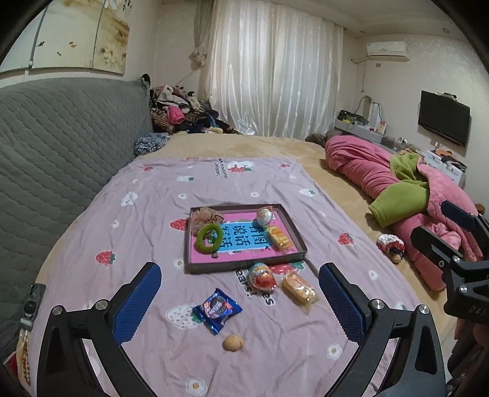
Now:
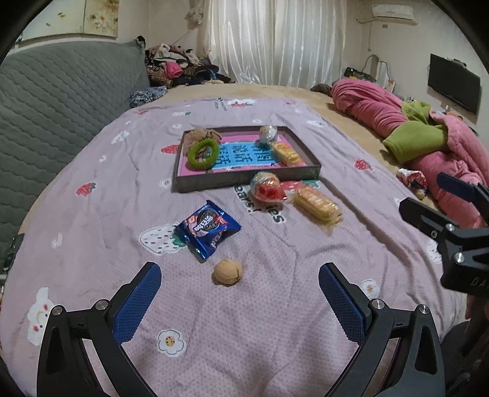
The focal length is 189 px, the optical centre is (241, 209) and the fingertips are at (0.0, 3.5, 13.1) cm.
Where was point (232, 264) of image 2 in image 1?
[236, 339]
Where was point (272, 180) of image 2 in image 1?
[266, 273]
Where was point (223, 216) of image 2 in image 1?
[229, 301]
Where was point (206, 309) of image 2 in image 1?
[220, 366]
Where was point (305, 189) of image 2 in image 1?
[291, 278]
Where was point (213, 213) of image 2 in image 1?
[221, 300]
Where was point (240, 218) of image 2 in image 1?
[241, 302]
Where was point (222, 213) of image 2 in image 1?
[228, 299]
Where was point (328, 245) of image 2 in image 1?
[304, 322]
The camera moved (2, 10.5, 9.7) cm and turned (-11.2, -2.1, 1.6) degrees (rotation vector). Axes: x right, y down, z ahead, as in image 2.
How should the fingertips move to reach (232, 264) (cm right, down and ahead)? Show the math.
In image 1: (236, 339)
Lens distortion: too large to triangulate
Depth ≈ 21.5 cm
Right of the camera ≈ -1.1 cm
Down from the camera ≈ 6.5 cm
Offset = (right, down, depth) - fingertips = (-1.1, 6.5, 21.5) - (0.0, 3.5, 13.1) = (-1.1, 3.0, 8.4) cm
Between the fingers? no
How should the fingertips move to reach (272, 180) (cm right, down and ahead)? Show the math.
In image 1: (266, 273)
Lens distortion: too large to triangulate
Depth ≈ 30.3 cm
Right of the camera = (x - centre x) · depth / focal length = (272 - 241) · 30.3 / 189 = 5.0 cm
Down from the camera = (y - centre y) · depth / focal length = (180 - 209) · 30.3 / 189 = -4.6 cm
Offset = (right, down, depth) - fingertips = (5.0, -4.6, 30.3) - (0.0, 3.5, 13.1) = (5.0, -8.1, 17.2) cm
Between the fingers? no
